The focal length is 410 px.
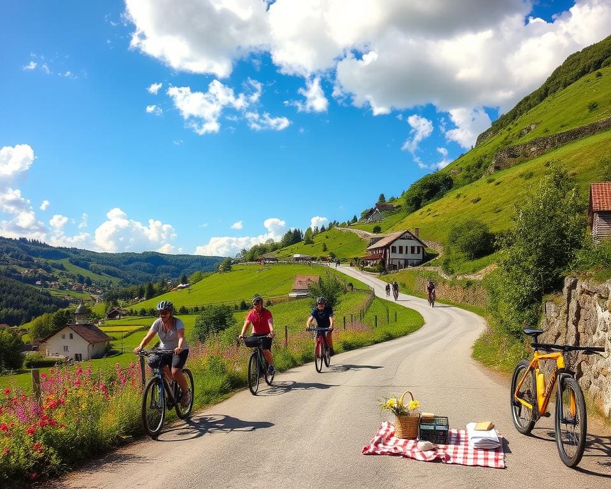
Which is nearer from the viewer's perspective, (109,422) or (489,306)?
(109,422)

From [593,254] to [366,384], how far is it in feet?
20.2

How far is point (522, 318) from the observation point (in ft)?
39.0

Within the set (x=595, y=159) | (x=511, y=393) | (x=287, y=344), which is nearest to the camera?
(x=511, y=393)

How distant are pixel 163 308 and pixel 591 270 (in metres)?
8.70

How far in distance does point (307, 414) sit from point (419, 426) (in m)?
2.34

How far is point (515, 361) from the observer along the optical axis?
12.0m

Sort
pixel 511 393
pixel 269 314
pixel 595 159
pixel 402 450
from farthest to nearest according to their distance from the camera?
pixel 595 159
pixel 269 314
pixel 511 393
pixel 402 450

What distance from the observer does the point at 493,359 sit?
13.4m

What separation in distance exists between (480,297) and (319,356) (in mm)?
31027

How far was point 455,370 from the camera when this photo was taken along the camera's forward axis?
12.3m

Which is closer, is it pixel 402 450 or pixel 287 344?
pixel 402 450

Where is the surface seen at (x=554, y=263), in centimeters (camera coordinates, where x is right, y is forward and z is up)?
(680, 1127, -51)

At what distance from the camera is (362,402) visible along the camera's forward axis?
28.2 ft

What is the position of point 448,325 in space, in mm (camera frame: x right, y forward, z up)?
(9350, 26953, -5310)

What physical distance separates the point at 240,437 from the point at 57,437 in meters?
2.58

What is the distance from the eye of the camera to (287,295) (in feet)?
253

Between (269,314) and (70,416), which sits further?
(269,314)

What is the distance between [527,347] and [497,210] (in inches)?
2474

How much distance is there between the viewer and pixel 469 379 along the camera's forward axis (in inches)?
430

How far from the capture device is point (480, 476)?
4.98m

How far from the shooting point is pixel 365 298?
142 ft

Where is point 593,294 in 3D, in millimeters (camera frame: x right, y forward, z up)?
(5643, 8070, -979)
